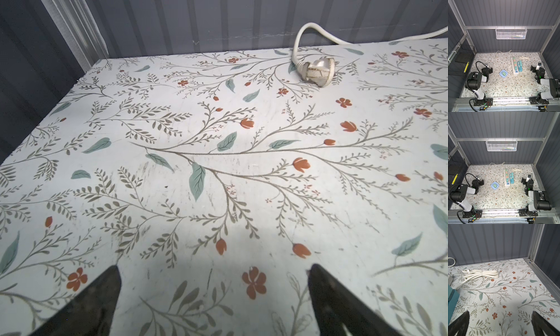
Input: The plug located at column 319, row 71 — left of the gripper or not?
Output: No
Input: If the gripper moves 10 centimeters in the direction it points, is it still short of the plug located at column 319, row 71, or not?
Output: Yes
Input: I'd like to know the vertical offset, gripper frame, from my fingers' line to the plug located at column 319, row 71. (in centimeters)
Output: up by 8.3
